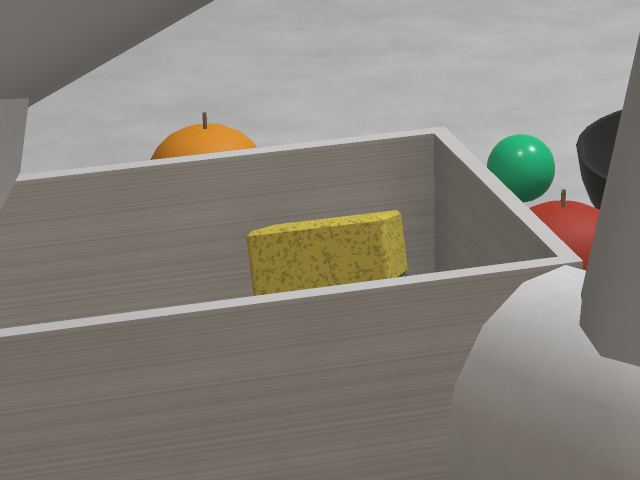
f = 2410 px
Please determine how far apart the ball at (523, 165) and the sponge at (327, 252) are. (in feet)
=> ~1.2 ft
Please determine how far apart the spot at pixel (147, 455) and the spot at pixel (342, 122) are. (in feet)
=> ~2.0 ft
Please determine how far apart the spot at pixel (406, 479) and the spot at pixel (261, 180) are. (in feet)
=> ~0.7 ft
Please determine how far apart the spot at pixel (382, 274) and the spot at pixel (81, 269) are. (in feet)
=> ~0.6 ft
